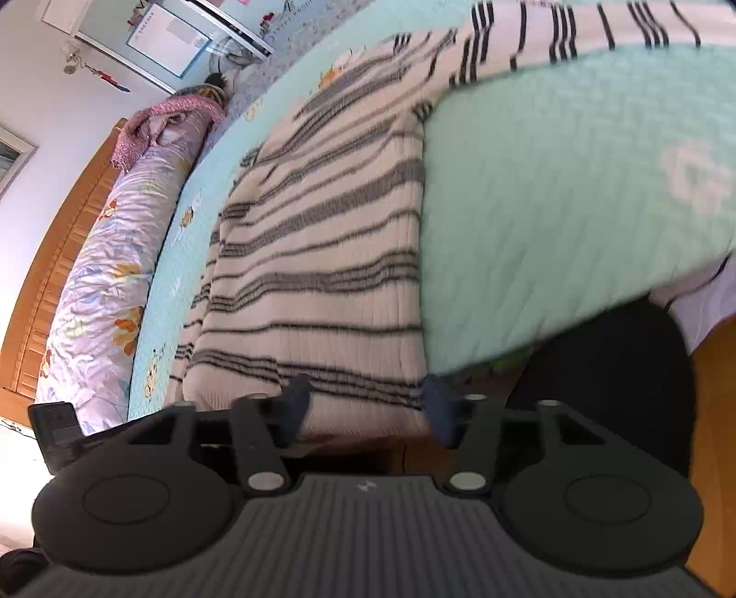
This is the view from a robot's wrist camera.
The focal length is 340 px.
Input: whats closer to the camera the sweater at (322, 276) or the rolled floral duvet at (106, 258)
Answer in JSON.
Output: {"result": "sweater"}
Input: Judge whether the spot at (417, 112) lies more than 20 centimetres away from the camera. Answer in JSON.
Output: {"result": true}
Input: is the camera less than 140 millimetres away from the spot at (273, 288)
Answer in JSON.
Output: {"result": false}
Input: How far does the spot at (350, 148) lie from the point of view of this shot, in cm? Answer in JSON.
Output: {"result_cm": 35.2}
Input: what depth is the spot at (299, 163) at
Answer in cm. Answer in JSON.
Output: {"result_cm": 43.0}
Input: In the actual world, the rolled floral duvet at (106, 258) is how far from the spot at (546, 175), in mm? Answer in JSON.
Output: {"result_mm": 1116}
